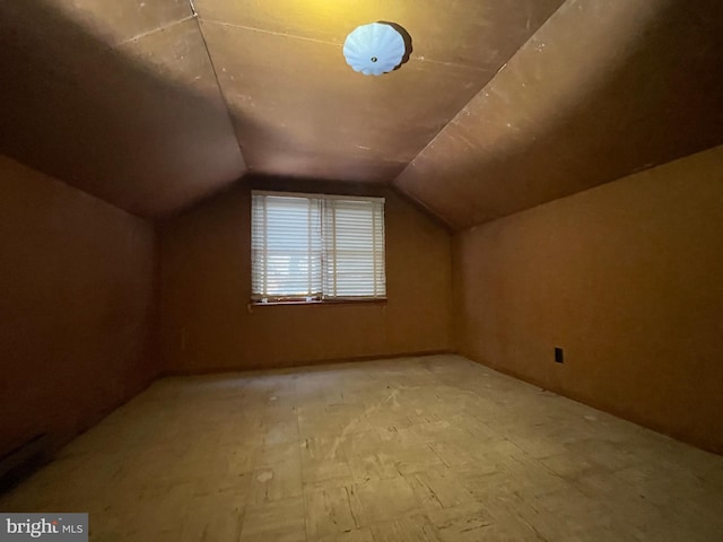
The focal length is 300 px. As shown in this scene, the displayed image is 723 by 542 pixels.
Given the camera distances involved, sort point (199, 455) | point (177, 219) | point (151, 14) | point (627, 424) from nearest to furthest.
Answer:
point (151, 14), point (199, 455), point (627, 424), point (177, 219)

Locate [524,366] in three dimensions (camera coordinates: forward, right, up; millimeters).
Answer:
(2996, 1642, -960)

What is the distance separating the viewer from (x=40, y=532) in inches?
46.4

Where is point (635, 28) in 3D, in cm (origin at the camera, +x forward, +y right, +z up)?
(131, 121, 107)

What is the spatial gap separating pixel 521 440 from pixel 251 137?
3.00 m

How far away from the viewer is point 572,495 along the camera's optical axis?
1.35 m

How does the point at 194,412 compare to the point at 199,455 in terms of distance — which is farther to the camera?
the point at 194,412

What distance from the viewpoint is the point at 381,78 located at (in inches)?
71.8

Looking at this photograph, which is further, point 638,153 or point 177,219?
point 177,219

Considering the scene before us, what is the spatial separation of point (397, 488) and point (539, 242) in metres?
2.48

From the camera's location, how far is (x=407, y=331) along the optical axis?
4016 millimetres

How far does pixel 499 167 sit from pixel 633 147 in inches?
35.0

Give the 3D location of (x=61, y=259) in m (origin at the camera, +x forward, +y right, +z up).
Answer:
(1.87, -1.89, 0.07)

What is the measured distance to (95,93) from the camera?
4.87ft

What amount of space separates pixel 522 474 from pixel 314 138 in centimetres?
271

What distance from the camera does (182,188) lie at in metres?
2.79

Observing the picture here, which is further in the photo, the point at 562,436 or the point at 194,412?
the point at 194,412

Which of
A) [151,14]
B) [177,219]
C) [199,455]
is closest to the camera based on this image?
[151,14]

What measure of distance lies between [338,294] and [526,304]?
213 cm

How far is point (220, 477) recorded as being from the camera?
60.0 inches

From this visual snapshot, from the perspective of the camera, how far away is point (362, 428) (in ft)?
6.70

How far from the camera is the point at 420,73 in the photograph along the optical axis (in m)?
1.78

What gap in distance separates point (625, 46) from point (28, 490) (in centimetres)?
350
